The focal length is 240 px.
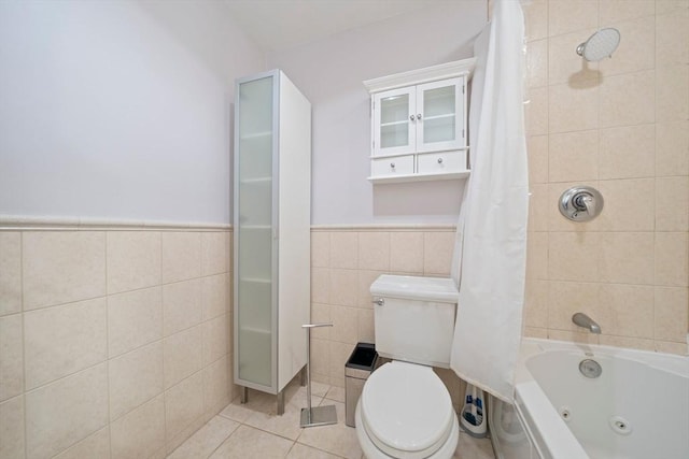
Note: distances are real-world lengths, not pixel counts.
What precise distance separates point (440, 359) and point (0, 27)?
1998 mm

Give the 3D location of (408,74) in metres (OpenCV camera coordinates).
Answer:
(0.36, -0.86, 1.36)

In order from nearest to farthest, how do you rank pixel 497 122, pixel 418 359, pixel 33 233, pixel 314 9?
pixel 33 233, pixel 497 122, pixel 418 359, pixel 314 9

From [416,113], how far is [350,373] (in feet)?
4.94

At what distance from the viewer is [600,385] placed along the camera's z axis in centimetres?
115

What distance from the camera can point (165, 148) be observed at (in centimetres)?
117

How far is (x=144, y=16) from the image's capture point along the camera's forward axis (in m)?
1.07

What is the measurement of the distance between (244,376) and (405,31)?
2344mm

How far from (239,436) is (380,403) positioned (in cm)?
87

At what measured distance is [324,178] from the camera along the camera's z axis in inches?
67.6

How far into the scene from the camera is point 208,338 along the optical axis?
1.38 metres

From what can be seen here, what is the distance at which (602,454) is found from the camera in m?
1.09

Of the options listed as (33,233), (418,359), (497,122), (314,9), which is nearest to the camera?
(33,233)

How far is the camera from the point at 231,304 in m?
1.54

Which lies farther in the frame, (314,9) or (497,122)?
(314,9)

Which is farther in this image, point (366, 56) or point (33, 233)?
point (366, 56)

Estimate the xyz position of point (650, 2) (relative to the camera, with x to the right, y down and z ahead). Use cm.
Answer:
(144, -107, 115)

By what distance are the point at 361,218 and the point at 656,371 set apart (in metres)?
1.54

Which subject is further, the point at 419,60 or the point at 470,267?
the point at 419,60

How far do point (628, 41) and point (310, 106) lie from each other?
1.70 meters

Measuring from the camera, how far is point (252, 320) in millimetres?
1472

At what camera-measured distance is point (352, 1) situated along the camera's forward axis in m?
1.46

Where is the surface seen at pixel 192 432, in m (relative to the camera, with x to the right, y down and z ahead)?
(-0.80, 1.06, 1.28)
